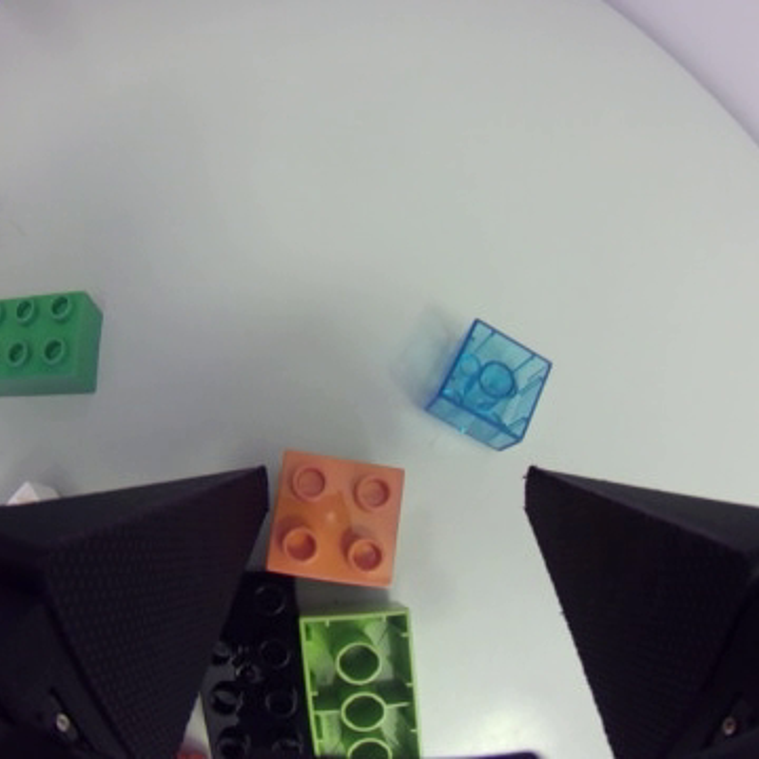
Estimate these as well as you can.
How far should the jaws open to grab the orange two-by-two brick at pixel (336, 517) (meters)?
0.031 meters
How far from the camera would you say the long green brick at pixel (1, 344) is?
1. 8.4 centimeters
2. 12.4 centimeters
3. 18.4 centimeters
2.
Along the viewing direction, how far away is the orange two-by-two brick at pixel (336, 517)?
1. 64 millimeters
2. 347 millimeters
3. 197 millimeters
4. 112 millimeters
4.
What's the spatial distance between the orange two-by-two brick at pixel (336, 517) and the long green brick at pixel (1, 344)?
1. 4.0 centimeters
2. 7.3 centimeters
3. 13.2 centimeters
3.
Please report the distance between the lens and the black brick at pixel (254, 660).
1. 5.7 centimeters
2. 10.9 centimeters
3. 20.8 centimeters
2.
